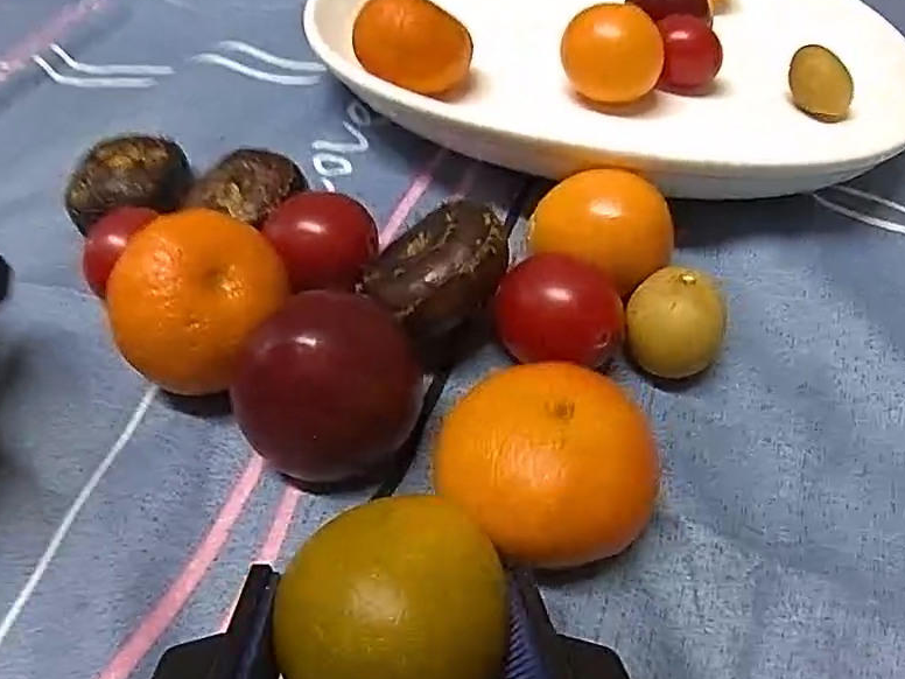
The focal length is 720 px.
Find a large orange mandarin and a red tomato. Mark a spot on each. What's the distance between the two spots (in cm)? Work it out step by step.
Large orange mandarin: at (547, 454), depth ≈ 12.2 cm
Red tomato: at (553, 307), depth ≈ 15.6 cm
Difference in the image plane ≈ 3.1 cm
Depth difference = 15.6 - 12.2 = 3.4 cm
Distance = √(difference in the image plane² + depth difference²) = √(3.1² + 3.4²) = 4.6 cm
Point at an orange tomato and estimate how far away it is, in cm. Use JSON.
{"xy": [611, 43], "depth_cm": 21.7}
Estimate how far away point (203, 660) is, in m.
0.091
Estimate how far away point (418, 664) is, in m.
0.100
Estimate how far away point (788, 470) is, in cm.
14.8
